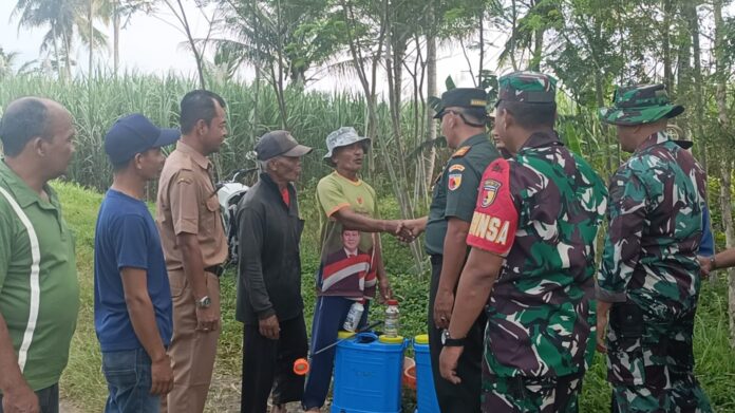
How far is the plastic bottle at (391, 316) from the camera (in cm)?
374.6
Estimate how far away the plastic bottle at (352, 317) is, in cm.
401.2
